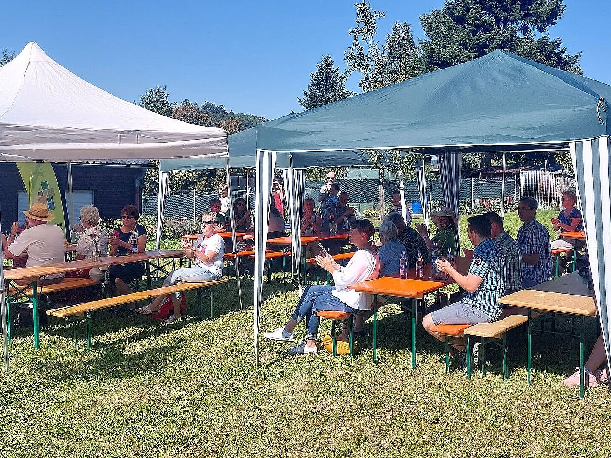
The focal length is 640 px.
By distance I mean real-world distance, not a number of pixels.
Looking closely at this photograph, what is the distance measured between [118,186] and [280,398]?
627 inches

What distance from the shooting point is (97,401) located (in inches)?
179

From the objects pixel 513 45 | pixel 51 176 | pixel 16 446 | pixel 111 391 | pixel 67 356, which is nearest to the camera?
pixel 16 446

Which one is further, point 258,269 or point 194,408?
point 258,269

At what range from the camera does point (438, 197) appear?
88.2 ft

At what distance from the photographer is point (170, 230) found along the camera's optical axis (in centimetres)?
1677

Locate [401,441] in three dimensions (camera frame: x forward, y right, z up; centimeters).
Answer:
(379, 57, -126)

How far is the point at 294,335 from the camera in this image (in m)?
5.95

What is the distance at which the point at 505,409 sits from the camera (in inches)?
164

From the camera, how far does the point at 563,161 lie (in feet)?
80.5

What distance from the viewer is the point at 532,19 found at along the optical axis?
32.8 meters

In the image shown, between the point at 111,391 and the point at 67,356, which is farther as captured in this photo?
the point at 67,356

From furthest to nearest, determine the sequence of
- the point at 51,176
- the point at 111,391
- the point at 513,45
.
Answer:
the point at 513,45, the point at 51,176, the point at 111,391

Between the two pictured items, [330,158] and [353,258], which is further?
[330,158]

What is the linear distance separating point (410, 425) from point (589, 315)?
1365 mm

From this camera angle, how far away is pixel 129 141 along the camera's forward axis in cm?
615

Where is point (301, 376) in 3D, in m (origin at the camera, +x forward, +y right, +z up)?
(4.94, -0.03, -1.14)

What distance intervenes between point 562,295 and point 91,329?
439cm

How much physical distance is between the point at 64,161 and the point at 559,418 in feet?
16.2

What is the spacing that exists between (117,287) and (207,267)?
1192mm

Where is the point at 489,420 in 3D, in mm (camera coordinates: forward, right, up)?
(4018, 1164, -1211)

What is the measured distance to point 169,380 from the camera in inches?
195

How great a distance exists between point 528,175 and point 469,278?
886 inches
